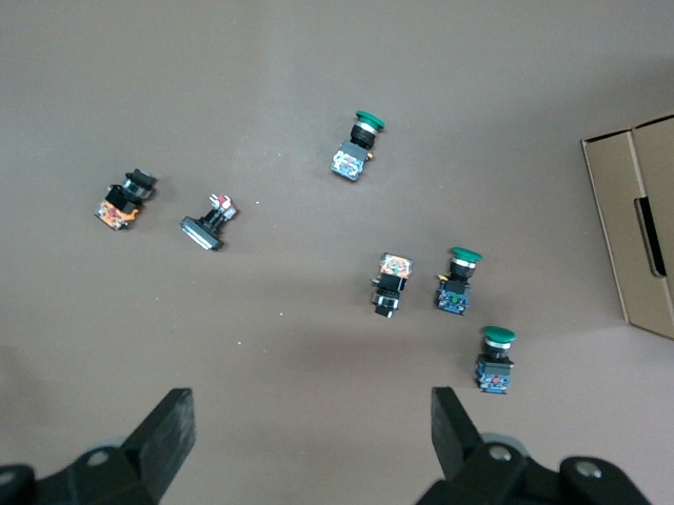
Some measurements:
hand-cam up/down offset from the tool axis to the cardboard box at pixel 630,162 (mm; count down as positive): -125
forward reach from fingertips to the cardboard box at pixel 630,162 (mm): 271
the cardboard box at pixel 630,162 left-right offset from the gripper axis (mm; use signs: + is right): 317
